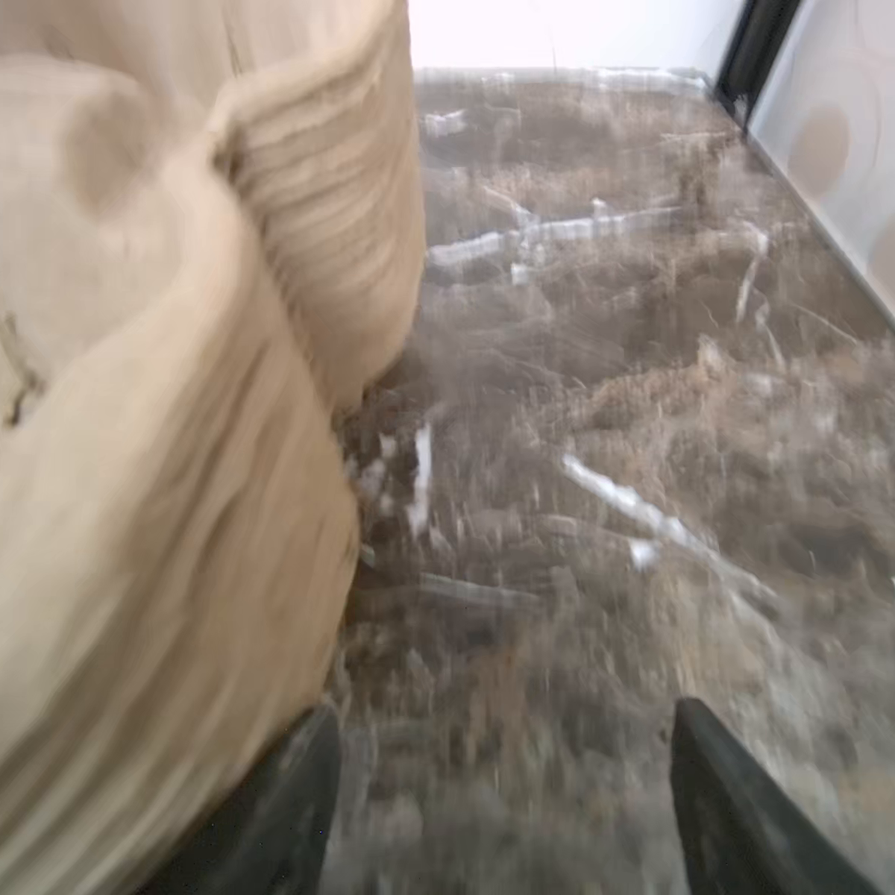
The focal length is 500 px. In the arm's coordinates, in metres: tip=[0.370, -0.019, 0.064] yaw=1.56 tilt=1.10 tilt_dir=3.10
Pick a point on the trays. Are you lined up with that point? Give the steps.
Trays: at (98, 388)
Spot straight below the gripper: (491, 764)
Offset right in the picture ≈ -0.049 m
Offset up in the picture ≈ 0.021 m
Picture right, in the arm's axes = (cos(yaw), sin(yaw)) = (cos(1.56), sin(1.56)) = (0.011, 1.000)
Picture up, in the arm's axes = (-sin(yaw), cos(yaw)) = (-1.000, 0.011)
Move = offset right * picture right + offset up * picture up = -0.049 * (0.011, 1.000) + 0.021 * (-1.000, 0.011) = (-0.022, -0.049) m
Target = tip + move = (0.370, -0.019) + (-0.022, -0.049) = (0.348, -0.068) m
Length of the move = sqrt((-0.022)^2 + (-0.049)^2) = 0.054 m
Lined up (within 0.02 m)? 0.054 >= 0.02, so no
